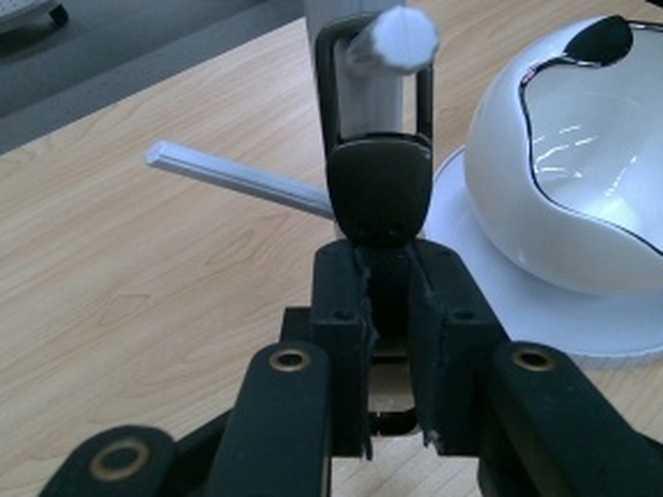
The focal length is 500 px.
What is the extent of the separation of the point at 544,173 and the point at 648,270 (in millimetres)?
101

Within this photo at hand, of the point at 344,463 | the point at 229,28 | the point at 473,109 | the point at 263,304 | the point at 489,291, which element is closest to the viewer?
the point at 344,463

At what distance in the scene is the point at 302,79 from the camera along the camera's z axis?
1.336 feet

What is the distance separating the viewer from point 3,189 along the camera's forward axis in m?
0.356

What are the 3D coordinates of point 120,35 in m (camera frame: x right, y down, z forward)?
(-0.665, -0.672, 1.577)

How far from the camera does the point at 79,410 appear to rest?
0.840ft

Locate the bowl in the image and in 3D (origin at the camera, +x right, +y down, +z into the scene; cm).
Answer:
[638,173], at (17.2, -4.2, 27.8)

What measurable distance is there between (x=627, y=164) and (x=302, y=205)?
0.231 meters

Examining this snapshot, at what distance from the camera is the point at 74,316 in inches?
11.40

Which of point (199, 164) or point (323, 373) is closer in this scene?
point (323, 373)

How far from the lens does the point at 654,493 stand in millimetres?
49

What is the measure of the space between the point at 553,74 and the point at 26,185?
0.349m

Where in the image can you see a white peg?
(399, 37)

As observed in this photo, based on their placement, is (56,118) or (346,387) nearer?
(346,387)

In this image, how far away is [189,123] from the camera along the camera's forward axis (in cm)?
38.5

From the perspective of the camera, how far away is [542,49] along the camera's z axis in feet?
0.727

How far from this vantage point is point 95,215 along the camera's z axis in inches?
13.24

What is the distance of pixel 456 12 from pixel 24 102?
1392mm

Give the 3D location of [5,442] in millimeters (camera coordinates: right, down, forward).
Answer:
(-164, 98, 249)

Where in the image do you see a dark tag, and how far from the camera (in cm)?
(378,189), 9.9 cm
